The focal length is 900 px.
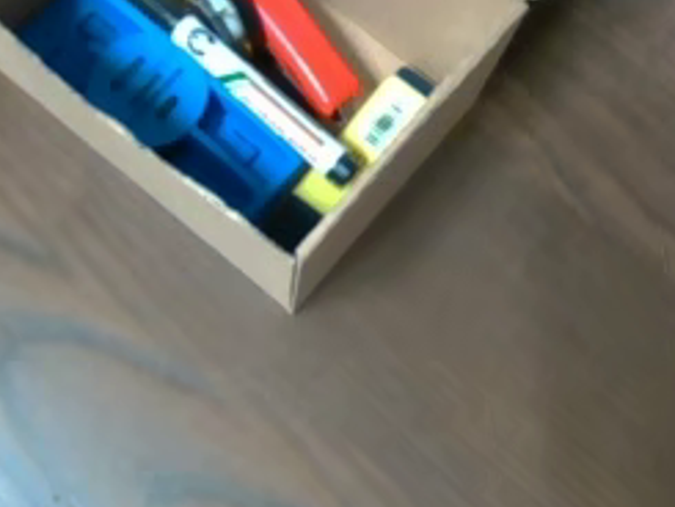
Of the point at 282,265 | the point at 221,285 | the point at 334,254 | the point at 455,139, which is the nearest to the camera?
the point at 282,265

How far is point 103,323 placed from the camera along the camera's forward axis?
15.74 inches

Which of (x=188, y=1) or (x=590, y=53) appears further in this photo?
(x=590, y=53)

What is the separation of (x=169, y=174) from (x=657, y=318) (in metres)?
0.238

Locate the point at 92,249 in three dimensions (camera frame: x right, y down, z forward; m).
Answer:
(-0.113, -0.002, 0.408)

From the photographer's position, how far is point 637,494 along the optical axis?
1.311 ft

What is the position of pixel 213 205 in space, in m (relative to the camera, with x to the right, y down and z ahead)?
(-0.043, -0.016, 0.313)

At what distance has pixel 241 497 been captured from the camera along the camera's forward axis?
0.386 meters

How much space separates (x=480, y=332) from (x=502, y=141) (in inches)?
3.66

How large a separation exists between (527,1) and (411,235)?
0.121m

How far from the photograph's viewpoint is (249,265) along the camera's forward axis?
1.225ft

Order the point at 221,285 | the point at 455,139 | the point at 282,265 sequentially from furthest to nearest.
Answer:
the point at 455,139 → the point at 221,285 → the point at 282,265

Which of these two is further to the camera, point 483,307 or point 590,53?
point 590,53

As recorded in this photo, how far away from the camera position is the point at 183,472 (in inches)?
15.21

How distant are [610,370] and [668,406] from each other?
0.031 m

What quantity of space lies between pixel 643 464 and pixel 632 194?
127 millimetres

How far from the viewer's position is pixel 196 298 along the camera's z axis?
15.97 inches

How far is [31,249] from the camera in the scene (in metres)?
0.405

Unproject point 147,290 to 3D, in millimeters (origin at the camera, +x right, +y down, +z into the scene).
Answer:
(-87, 17, 405)

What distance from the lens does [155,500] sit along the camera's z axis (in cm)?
38.2

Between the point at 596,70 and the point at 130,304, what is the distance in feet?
0.823

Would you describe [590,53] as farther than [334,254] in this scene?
Yes

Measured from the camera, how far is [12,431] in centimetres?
38.5
